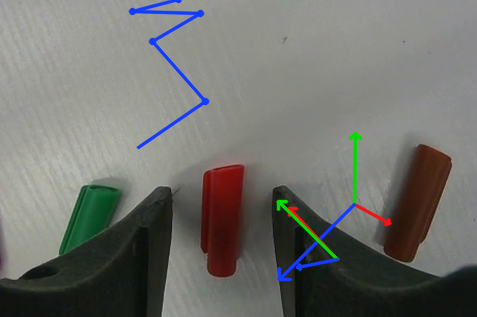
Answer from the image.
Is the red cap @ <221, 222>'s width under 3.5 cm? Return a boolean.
True
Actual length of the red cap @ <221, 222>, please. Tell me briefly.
Along its longest axis, the red cap @ <221, 222> measures 4.1 cm.
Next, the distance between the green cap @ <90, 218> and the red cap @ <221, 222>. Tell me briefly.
The Euclidean distance from the green cap @ <90, 218> to the red cap @ <221, 222> measures 4.8 cm.
